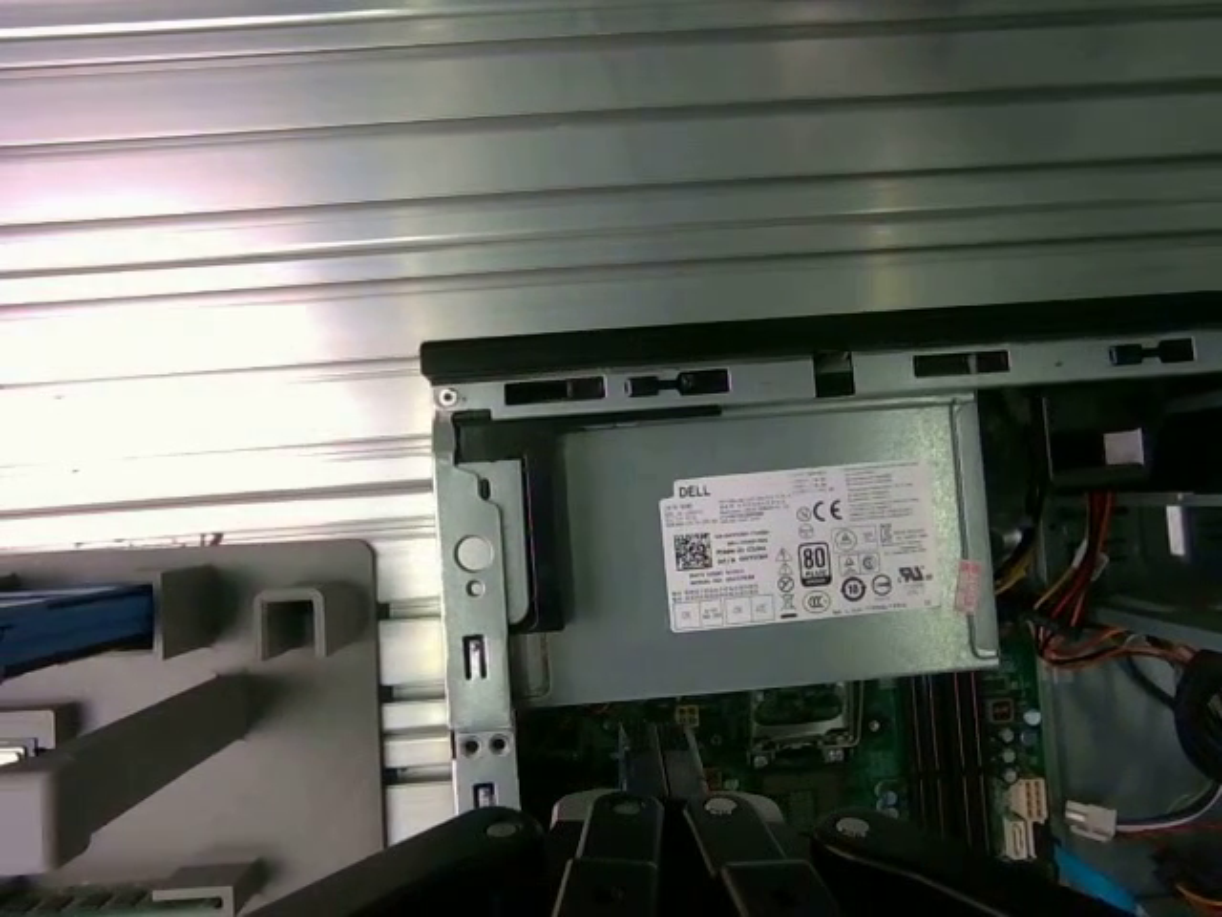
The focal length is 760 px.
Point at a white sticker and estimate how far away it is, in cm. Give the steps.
Pixel: (804, 543)
Opposite edges: (664, 557), (933, 533)
Apparent span = sqrt((933 - 664)^2 + (557 - 533)^2) = 270 px
Physical span ≈ 7.7 cm
Distance from the camera = focal length * physical span / apparent span = 760 * 7.7 / 270 = 21.7 cm
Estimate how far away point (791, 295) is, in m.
0.379
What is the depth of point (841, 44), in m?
0.386
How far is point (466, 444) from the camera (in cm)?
20.1
